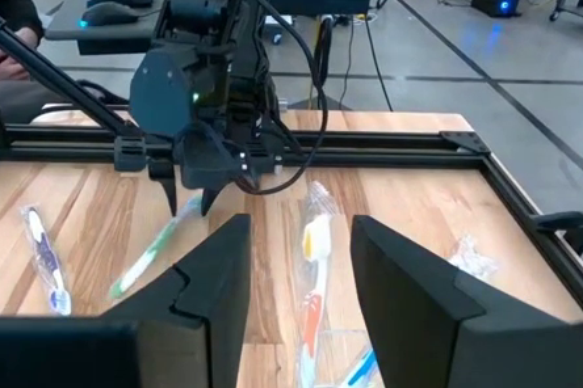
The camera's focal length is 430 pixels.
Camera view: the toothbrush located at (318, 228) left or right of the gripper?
Right.

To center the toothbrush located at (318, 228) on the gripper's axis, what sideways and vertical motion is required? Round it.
Right: 0.06 m and down: 0.21 m.

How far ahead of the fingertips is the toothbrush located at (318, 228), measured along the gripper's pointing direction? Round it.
Approx. 0.37 m.

